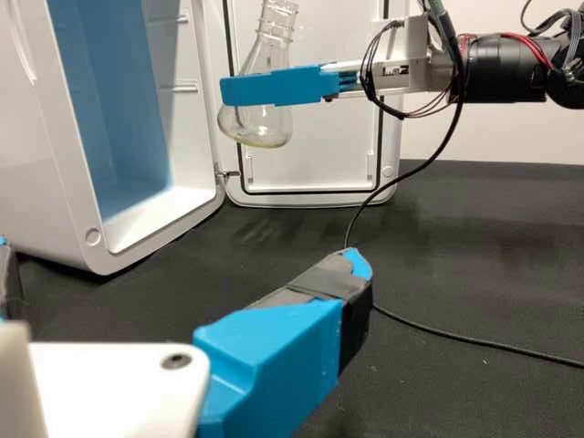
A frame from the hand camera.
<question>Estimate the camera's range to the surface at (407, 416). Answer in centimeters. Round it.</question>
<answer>27cm</answer>
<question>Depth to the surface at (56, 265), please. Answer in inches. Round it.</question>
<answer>20in</answer>
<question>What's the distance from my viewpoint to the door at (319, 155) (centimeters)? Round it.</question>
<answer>60cm</answer>
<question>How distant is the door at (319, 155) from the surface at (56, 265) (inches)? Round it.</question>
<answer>15in</answer>
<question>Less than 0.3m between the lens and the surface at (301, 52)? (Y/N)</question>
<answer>N</answer>
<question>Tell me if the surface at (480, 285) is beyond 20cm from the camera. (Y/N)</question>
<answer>Y</answer>
